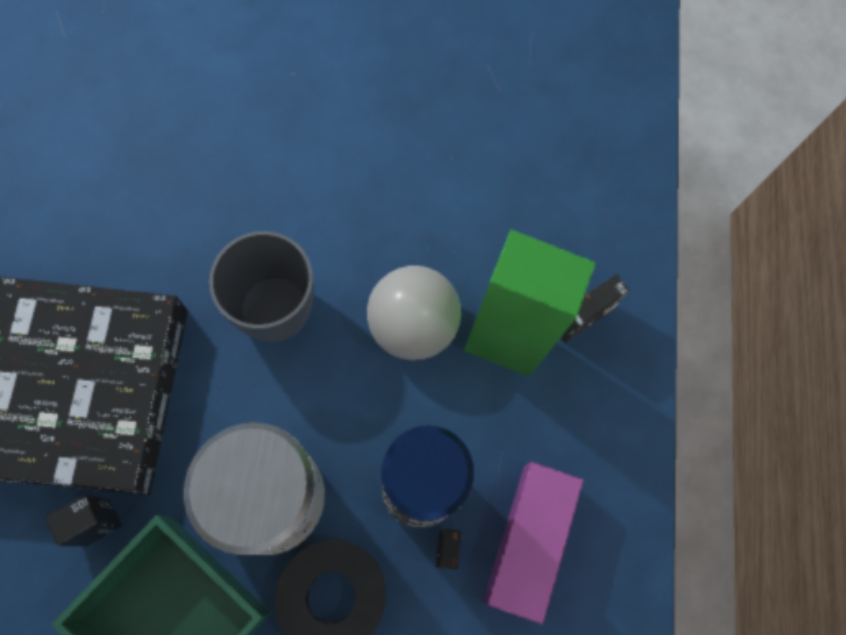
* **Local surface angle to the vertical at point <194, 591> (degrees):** 90
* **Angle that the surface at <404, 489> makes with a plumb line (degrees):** 89
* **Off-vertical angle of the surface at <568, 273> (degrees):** 90
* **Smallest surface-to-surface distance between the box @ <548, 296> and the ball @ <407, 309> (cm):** 1.0
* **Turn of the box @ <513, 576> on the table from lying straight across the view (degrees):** 70
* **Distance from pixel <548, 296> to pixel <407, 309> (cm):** 14.1
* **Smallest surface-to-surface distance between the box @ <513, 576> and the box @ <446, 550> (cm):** 2.7
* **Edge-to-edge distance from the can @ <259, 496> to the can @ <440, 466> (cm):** 3.9
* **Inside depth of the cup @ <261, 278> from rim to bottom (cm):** 7.6
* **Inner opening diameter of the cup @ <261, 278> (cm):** 6.2
